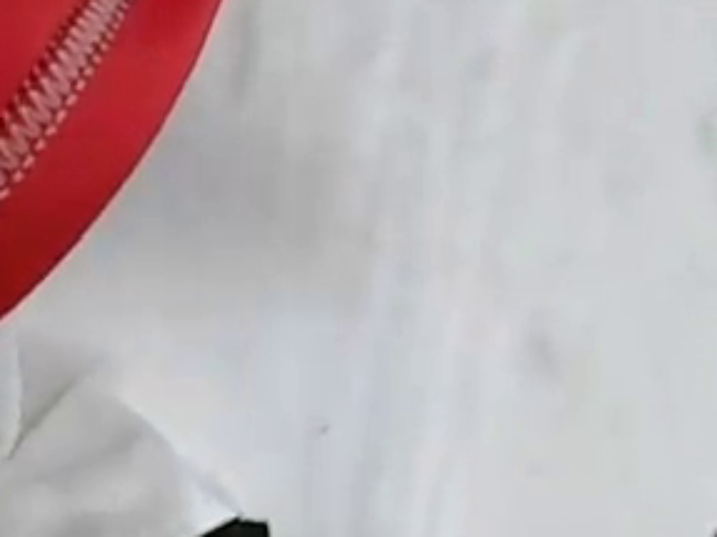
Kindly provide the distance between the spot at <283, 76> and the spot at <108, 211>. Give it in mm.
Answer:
37 mm.
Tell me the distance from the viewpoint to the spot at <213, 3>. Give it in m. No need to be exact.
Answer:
0.16 m.
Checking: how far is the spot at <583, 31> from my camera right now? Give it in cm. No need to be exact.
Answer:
19 cm.
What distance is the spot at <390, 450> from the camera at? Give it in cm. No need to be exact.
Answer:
19 cm.
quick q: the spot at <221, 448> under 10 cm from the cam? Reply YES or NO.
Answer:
NO.
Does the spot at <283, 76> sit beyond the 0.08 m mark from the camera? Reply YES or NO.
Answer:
YES.
